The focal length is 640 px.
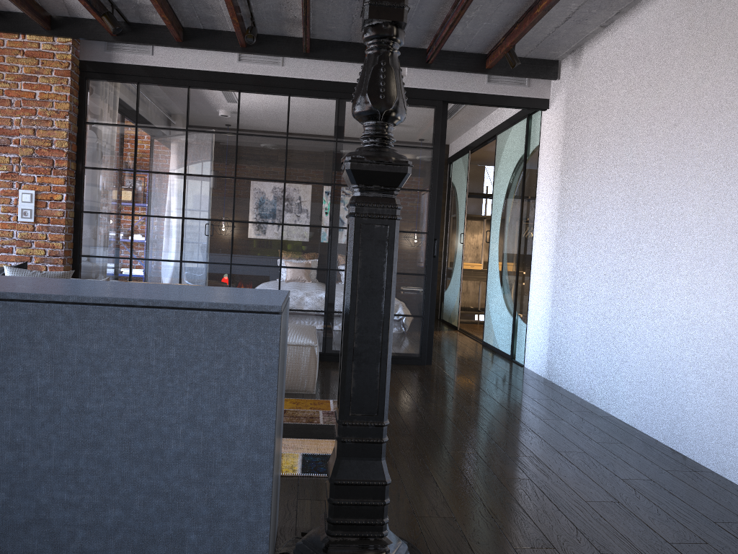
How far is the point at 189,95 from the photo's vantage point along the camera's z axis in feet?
18.0

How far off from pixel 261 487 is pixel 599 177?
12.5ft

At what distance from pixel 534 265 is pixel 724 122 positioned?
2.74 metres

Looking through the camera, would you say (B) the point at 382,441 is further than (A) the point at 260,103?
No

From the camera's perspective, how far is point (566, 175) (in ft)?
17.3

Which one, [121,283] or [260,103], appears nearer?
[121,283]

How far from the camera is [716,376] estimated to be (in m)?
3.21

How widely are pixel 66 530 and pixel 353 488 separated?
79 centimetres

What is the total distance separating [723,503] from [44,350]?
8.95 ft

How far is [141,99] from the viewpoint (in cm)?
544

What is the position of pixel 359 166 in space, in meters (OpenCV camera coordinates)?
(-0.03, -0.34, 1.90)

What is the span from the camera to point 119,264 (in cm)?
549

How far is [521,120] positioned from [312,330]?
3.15 metres

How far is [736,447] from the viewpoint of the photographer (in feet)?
9.96

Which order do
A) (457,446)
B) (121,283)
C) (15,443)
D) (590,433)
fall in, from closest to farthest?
(15,443) → (121,283) → (457,446) → (590,433)

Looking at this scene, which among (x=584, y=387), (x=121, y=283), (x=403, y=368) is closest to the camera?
(x=121, y=283)

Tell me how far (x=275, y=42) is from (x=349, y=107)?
815 mm

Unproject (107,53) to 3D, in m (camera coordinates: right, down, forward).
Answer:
(-2.19, -1.91, 5.37)

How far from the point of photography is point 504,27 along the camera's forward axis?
4799mm

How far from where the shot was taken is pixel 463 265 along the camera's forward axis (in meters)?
9.56

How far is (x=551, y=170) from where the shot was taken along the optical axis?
559 cm

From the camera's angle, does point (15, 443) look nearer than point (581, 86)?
Yes

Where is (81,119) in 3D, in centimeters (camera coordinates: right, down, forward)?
(-242, -136, 539)
